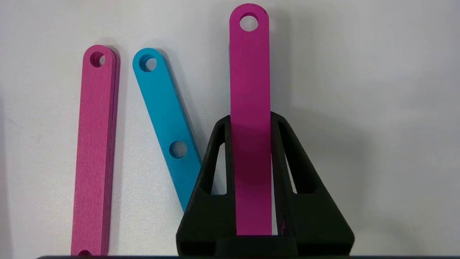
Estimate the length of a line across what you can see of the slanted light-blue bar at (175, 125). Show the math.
Physical size ≈ 1.9 cm
Opposite edges: (155, 133), (188, 121)
Apparent size = √((188 - 155)² + (133 - 121)²) = 35 px
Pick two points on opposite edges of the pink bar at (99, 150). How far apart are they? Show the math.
Physical size ≈ 2.0 cm
Opposite edges: (77, 149), (114, 151)
Apparent size = √((114 - 77)² + (151 - 149)²) = 37 px
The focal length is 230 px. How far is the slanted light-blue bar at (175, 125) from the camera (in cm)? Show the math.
Depth = focal length · physical size / apparent size = 230 · 1.9 / 35 = 12.5 cm
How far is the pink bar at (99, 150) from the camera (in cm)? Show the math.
Depth = focal length · physical size / apparent size = 230 · 2.0 / 37 = 12.4 cm
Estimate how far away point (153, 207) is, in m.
0.136
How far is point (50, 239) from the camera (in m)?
0.140
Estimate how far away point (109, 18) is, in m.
0.139
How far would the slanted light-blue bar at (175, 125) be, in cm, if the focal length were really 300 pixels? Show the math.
Depth = focal length · physical size / apparent size = 300 · 1.9 / 35 = 16.3 cm
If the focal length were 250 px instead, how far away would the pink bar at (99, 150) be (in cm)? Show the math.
Depth = focal length · physical size / apparent size = 250 · 2.0 / 37 = 13.5 cm
